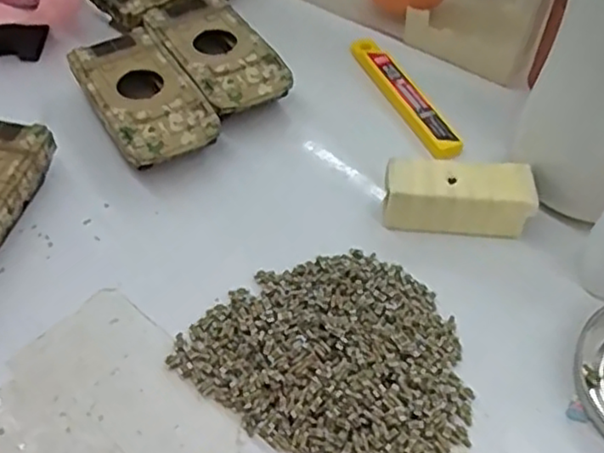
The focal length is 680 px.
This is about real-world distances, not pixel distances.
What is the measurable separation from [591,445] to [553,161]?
0.128 metres

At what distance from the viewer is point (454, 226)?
0.323 meters

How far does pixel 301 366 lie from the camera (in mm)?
270

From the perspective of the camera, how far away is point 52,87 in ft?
1.296

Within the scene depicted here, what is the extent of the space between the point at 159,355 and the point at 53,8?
0.240m

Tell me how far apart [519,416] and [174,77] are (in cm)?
23.7

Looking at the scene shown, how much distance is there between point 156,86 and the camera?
363 mm

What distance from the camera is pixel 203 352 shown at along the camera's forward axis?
281mm

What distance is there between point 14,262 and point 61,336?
5.0cm

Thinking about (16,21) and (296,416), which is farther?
(16,21)

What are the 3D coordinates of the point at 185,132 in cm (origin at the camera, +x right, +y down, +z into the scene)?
(-5.8, -4.7, 34.1)

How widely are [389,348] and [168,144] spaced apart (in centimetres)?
14.8

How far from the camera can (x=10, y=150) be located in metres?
0.326

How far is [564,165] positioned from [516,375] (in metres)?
0.101

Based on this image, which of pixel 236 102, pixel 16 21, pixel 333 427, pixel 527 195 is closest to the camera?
pixel 333 427

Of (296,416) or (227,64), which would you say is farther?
(227,64)

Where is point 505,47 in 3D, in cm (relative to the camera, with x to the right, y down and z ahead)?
(11.3, -10.0, 38.5)

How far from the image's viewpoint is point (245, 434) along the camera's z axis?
26.1 cm

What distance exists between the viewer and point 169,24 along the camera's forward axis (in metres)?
0.396

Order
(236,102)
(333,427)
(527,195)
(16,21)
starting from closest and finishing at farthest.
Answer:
(333,427), (527,195), (236,102), (16,21)

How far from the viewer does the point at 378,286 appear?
0.302m

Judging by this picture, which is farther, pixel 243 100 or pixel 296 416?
pixel 243 100

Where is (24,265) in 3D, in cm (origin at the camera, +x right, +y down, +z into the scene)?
(-12.9, 1.8, 31.2)
